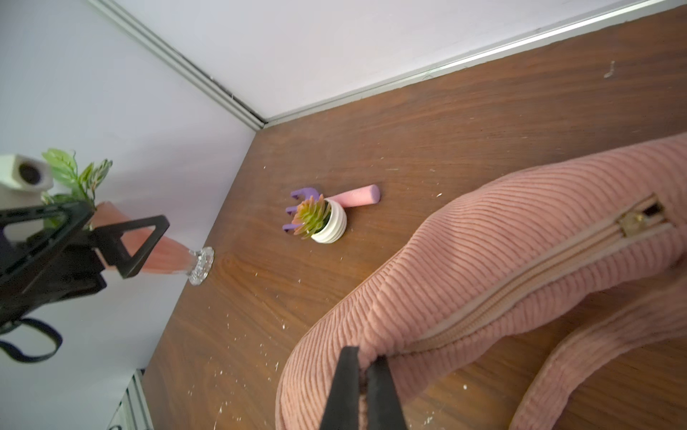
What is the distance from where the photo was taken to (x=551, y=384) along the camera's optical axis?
6.94 inches

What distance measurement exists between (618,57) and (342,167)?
0.359 metres

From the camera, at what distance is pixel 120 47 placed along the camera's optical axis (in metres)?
0.595

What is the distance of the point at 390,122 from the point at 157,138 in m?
0.652

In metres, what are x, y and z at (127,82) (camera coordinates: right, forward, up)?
(-0.576, 0.608, 0.314)

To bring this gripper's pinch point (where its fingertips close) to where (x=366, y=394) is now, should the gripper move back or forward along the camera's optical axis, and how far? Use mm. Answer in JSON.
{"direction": "back", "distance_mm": 27}

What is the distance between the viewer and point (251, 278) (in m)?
0.478

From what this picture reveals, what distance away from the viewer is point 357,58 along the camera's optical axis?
425 mm

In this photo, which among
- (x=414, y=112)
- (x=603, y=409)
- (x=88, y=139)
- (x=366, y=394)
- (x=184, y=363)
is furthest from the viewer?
(x=88, y=139)

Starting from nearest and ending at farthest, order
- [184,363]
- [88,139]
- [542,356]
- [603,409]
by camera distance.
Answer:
[603,409]
[542,356]
[184,363]
[88,139]

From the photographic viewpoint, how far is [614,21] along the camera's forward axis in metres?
0.249

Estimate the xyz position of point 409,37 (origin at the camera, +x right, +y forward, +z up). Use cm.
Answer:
(8.2, 35.5, 24.6)

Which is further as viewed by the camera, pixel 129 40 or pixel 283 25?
pixel 129 40

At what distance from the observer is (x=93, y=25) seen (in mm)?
563

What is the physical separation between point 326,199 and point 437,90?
234 mm

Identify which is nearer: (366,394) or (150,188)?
(366,394)

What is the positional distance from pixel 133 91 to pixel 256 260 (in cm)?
54.3

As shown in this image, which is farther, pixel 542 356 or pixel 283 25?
pixel 283 25

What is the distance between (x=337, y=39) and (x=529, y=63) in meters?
0.290

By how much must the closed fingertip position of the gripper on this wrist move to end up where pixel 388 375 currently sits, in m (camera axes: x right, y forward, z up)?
(0.010, -0.021, 0.005)

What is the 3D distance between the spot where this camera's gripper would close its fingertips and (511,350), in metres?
0.175

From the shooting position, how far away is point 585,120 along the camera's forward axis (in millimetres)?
239

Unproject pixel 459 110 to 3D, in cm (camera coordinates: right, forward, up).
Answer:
(14.8, 33.8, 13.7)

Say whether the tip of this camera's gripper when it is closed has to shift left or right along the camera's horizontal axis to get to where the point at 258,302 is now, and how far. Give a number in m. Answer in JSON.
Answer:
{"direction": "left", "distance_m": 0.174}

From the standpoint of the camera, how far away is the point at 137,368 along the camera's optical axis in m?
0.644

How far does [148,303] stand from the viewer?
0.651m

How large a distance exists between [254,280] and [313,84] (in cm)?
40.7
